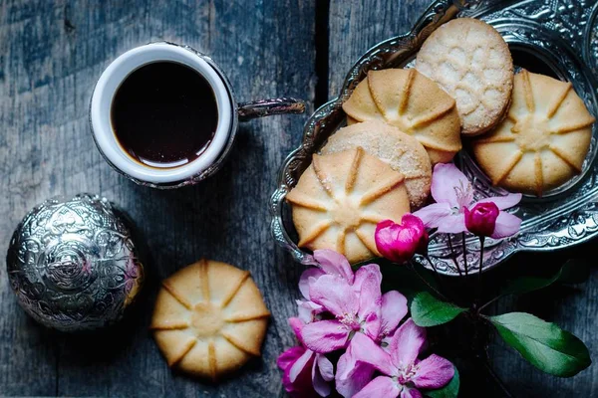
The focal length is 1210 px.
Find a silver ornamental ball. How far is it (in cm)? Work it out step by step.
Pixel: (74, 264)
Endpoints: (49, 199), (99, 327)
Size in the image = √((99 − 49)² + (327 − 199)²) = 137 px
True size ≈ 6.1 cm
Distance from the camera = focal length × true size / size in the image = 1210 × 6.1 / 137 = 53.9 cm
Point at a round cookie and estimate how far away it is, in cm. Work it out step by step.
Pixel: (537, 136)
Endpoints: (504, 187), (571, 85)
Size in the image = √((571 − 504)² + (187 − 85)²) = 122 px
True size ≈ 5.4 cm
Distance from the camera = focal length × true size / size in the image = 1210 × 5.4 / 122 = 53.6 cm
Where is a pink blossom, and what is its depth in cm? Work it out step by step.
Pixel: (461, 200)
Endpoints: (432, 194), (520, 222)
Size in the image = √((520 − 432)² + (222 − 194)²) = 92 px
True size ≈ 3.8 cm
Distance from the camera = focal length × true size / size in the image = 1210 × 3.8 / 92 = 50.0 cm
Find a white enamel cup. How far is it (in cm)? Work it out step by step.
Pixel: (221, 101)
Endpoints: (90, 117), (303, 109)
Size in the image = √((303 − 90)² + (117 − 109)²) = 213 px
True size ≈ 9.1 cm
Distance from the camera = focal length × true size / size in the image = 1210 × 9.1 / 213 = 51.7 cm
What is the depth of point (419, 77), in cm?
52.1
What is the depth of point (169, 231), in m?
0.566
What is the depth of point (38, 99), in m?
0.564
